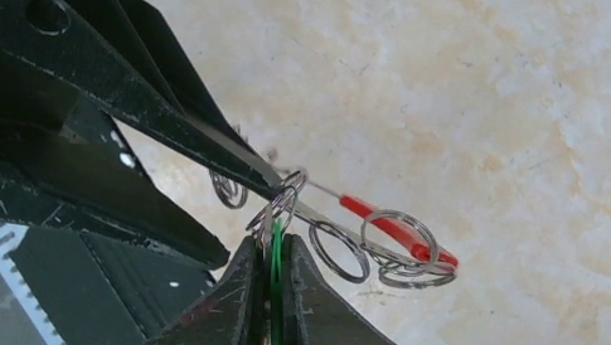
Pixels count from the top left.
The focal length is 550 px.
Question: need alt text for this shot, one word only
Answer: Rings

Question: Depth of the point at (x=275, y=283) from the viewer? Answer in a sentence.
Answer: It's 108 mm away.

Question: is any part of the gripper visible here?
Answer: Yes, its dark jaws are in view.

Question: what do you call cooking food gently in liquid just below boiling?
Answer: Simmering

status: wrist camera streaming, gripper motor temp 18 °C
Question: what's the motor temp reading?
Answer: 18 °C

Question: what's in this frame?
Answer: Dark gripper jaws are over a mottled cream surface with several metal rings and a thin tool with a red handle.

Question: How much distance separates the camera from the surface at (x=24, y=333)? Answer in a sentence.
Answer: It's roughly 392 mm from the lens.

